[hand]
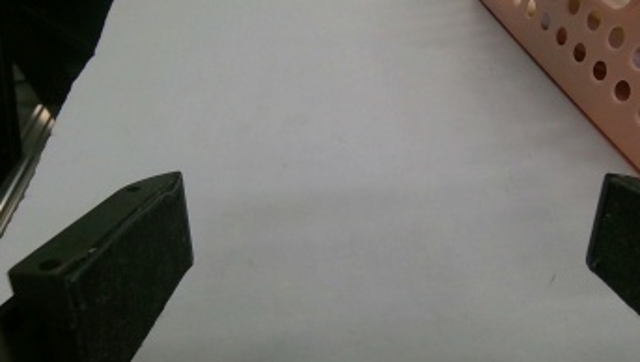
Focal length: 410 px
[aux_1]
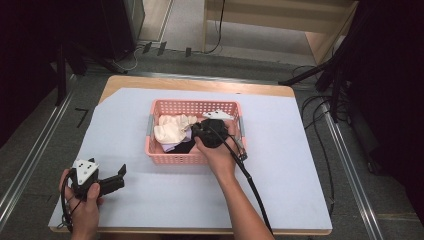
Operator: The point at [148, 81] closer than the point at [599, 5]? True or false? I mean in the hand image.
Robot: false
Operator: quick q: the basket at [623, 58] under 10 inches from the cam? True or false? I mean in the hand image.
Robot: true
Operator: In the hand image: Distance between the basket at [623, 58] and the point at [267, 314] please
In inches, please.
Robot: 6.6
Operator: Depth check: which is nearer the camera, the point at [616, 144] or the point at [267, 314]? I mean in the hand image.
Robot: point at [267, 314]
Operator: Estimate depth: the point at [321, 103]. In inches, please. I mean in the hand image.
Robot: 7.7
